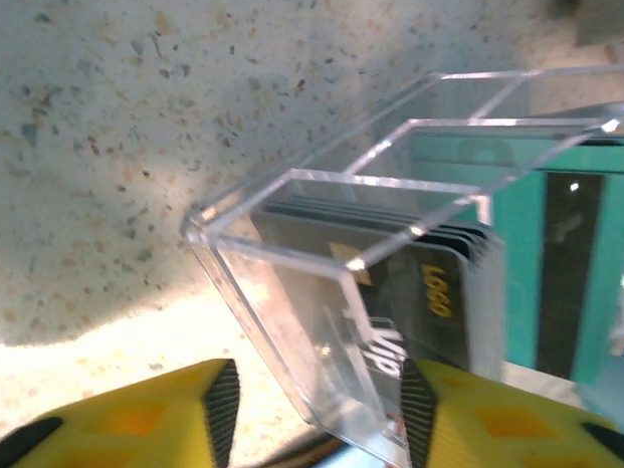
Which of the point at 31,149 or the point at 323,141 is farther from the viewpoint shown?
the point at 323,141

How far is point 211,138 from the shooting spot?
96 millimetres

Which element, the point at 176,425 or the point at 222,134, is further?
the point at 222,134

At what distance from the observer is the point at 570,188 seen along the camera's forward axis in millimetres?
92

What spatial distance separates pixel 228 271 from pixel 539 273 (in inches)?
3.54

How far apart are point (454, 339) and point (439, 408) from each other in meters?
0.02

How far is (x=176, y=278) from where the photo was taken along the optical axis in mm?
105

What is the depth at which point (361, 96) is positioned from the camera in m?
0.12

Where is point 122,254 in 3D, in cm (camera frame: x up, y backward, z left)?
(-0.5, -9.5, 4.6)

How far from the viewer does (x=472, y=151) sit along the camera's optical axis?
0.329 ft

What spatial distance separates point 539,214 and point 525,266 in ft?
0.07

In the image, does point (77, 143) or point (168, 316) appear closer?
point (77, 143)

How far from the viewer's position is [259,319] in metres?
0.13

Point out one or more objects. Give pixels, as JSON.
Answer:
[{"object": "clear box", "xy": [284, 326]}]

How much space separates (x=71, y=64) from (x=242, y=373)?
100 millimetres

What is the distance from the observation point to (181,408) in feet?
0.21

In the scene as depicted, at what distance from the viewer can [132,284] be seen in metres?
0.10

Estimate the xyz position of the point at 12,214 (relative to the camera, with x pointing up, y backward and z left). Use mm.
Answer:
(4, -79, 61)
